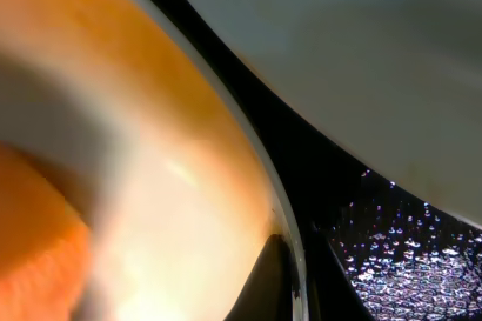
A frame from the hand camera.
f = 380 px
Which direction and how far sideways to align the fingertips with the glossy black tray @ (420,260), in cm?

right by 3.5

